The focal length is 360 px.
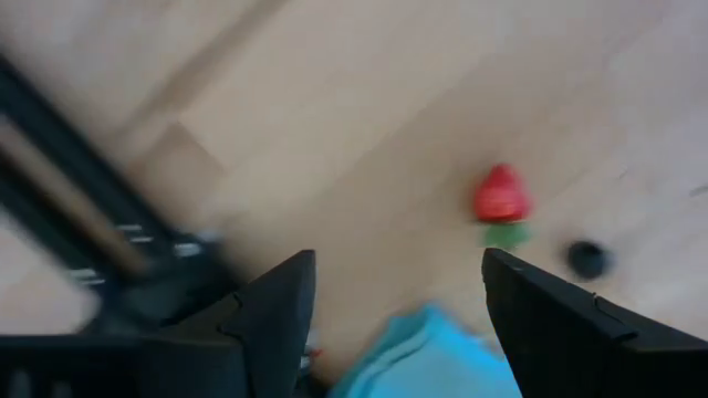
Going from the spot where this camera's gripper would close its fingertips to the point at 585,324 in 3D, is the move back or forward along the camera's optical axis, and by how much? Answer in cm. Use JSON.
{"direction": "back", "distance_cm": 4.8}

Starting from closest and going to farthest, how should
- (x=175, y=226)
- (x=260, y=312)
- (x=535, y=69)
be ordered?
(x=260, y=312)
(x=535, y=69)
(x=175, y=226)

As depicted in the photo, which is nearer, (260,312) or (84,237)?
(260,312)

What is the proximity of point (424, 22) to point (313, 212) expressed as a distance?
0.128m

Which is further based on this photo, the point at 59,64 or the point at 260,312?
the point at 59,64

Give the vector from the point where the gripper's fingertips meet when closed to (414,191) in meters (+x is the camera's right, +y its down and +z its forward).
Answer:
(0.025, -0.026, 0.114)

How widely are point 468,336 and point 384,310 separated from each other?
6.1 cm

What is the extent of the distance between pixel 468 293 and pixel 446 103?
0.415 ft

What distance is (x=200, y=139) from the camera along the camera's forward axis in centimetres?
21.8

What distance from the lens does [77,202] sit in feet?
0.698

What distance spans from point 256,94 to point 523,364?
0.190m

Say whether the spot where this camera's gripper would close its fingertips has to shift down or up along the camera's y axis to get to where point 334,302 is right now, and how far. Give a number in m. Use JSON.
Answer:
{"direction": "down", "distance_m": 0.050}

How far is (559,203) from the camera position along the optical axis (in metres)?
0.223

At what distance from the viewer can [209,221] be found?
234 millimetres

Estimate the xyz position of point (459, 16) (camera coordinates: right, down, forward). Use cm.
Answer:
(5.6, -10.2, 19.5)

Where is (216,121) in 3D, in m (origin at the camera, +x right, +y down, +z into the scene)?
(-0.085, -0.049, 0.215)

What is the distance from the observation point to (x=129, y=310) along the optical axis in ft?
0.701

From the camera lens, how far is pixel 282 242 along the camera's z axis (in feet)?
0.774

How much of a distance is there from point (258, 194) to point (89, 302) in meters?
0.131

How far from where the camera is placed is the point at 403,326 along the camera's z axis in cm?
24.8

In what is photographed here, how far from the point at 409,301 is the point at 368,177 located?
9.1 centimetres

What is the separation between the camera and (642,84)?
202mm

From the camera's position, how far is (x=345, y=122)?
213 millimetres

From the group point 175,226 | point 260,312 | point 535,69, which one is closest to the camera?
point 260,312

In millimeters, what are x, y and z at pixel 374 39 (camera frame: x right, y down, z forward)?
(10, -92, 199)

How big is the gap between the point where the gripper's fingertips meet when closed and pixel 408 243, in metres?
0.126

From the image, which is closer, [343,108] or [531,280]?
[531,280]
